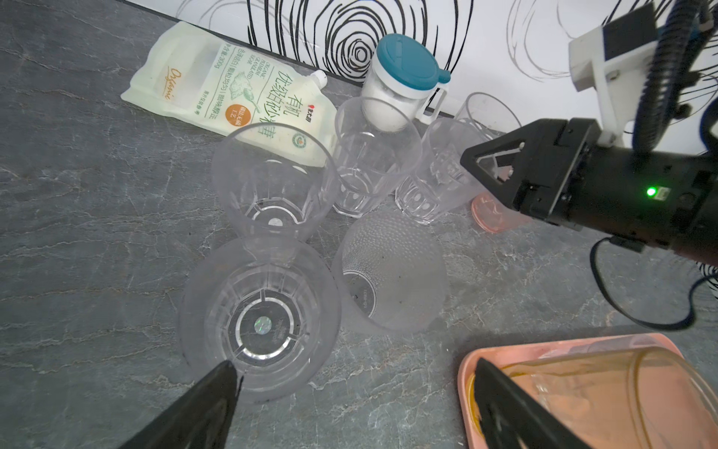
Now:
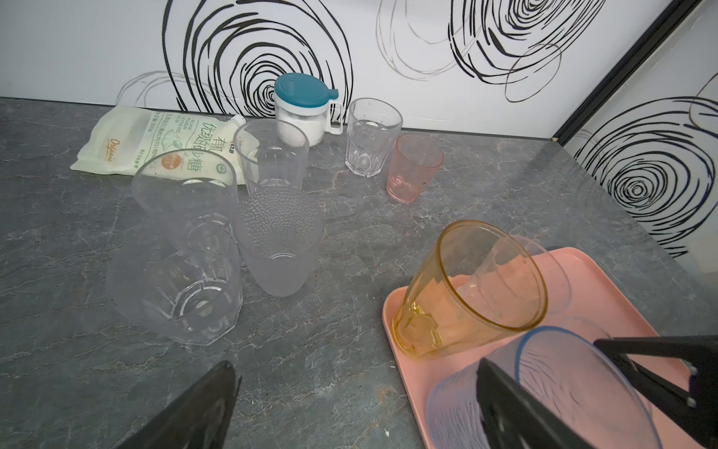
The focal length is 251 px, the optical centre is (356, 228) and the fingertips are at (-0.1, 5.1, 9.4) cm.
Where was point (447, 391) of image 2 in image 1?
out of view
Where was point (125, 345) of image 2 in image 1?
[169, 354]
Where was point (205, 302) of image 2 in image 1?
[266, 318]
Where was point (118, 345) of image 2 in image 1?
[162, 354]
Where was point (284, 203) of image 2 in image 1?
[388, 229]
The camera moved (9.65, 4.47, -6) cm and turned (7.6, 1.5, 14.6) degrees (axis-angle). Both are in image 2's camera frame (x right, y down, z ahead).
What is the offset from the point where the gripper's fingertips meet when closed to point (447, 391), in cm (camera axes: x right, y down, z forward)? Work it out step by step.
Match in image 1: out of view, so can't triangulate
Depth ~ 21.6 cm
Right of the camera ~ 7.8 cm
Down from the camera ~ 13.1 cm
From the fingertips = (right, down, depth) - fingertips = (7.8, 13.1, 21.6) - (-0.1, 5.1, 9.4) = (7.9, 8.0, 12.2) cm
Is that point where the fingertips would close? no
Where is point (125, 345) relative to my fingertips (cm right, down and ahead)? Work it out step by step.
Match in image 1: (169, 354)
Lens distortion: small
Corrected for the turn = (169, 354) rotated by (-7.6, -1.5, -14.6) degrees = (187, 453)
Shift in y = 453 - 345 = 108 px
Pixels from centre = 453 - 228 = 225 px
Depth = (focal length * move down - pixels from centre * move ahead) / shift = (251 * 4.47 - 225 * (-6)) / 108 = (1121.97 - (-1350)) / 108 = 2471.97 / 108 = 22.9 cm
Right of the camera ~ -21.2 cm
Down from the camera ~ 9.9 cm
From the fingertips = (right, down, depth) - fingertips = (-21.2, 9.9, 22.9) - (-0.1, 5.1, 9.4) = (-21.1, 4.8, 13.5) cm
Is that point where the fingertips would close? no
